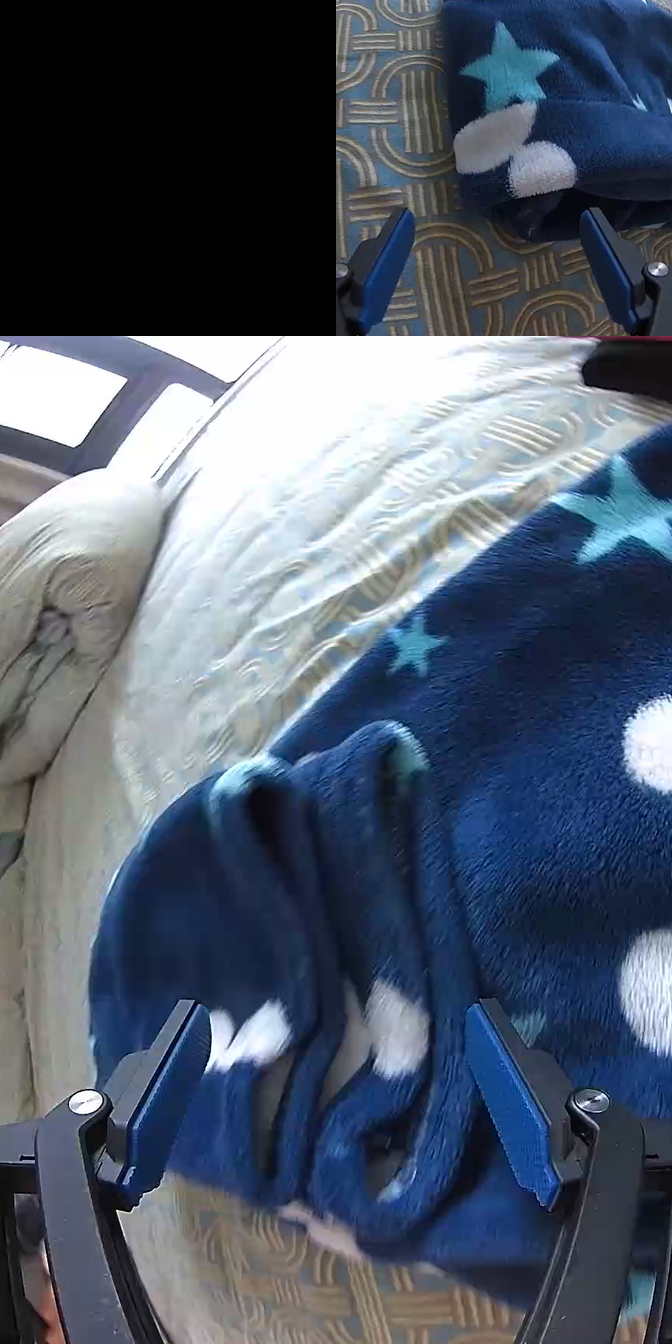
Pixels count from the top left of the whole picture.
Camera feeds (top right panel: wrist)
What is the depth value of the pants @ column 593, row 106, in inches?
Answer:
about 5.4 in
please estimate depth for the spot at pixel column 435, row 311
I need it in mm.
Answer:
about 145 mm
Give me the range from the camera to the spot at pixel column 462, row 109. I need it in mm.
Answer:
about 151 mm
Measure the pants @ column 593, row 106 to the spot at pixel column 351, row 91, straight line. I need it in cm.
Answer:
about 14.4 cm
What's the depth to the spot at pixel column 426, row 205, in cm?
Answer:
about 16.1 cm
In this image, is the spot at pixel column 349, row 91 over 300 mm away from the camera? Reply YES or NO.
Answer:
NO
